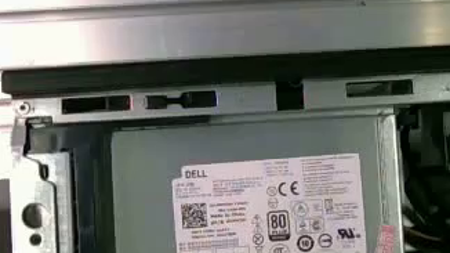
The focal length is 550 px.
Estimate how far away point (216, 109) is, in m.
0.213
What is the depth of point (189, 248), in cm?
22.1
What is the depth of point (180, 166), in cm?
22.2
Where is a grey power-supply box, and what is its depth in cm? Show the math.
Position in the image: (265, 212)
Edges: (115, 222), (400, 203)
Apparent size = √((400 - 115)² + (222 - 203)²) = 286 px
Real size ≈ 11.6 cm
Distance from the camera = focal length · real size / apparent size = 550 · 11.6 / 286 = 22.3 cm
